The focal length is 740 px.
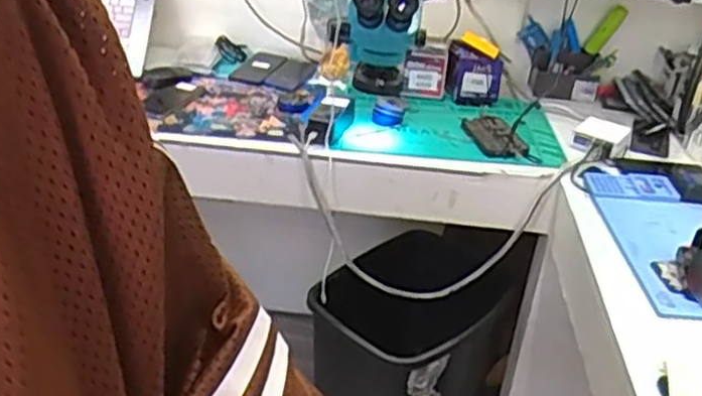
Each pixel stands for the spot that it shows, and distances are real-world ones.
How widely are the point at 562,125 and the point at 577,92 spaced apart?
157mm

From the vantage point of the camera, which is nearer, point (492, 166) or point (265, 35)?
point (492, 166)

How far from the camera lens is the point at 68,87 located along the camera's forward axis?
0.217m

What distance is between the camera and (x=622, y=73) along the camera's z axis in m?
1.661

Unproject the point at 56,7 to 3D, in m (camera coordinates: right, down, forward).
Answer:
(-0.086, -0.056, 0.219)

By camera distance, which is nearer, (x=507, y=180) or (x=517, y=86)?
(x=507, y=180)

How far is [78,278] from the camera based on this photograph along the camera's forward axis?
21.8 centimetres

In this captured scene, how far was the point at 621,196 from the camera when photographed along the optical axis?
4.129 feet

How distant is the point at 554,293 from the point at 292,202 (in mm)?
513

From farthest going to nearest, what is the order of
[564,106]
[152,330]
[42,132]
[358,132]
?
[564,106] > [358,132] > [152,330] > [42,132]

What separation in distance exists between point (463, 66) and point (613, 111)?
36.2 centimetres

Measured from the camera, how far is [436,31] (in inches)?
59.03

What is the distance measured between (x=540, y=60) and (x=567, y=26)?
13.8 centimetres

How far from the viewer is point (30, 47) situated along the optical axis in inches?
8.30

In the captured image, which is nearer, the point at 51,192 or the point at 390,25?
the point at 51,192

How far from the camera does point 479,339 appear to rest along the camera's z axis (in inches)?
58.76

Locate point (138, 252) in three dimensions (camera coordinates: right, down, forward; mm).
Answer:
(-66, 17, 231)

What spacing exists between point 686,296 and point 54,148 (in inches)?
39.02

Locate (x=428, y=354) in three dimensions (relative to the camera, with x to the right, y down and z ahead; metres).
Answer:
(0.143, 0.287, 1.370)

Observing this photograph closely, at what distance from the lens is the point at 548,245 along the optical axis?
136.9cm

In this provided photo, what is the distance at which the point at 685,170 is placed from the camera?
133.7 cm

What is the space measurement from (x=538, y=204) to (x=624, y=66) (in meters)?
0.529

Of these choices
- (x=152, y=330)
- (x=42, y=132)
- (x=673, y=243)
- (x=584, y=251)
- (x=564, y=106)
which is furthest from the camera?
(x=564, y=106)
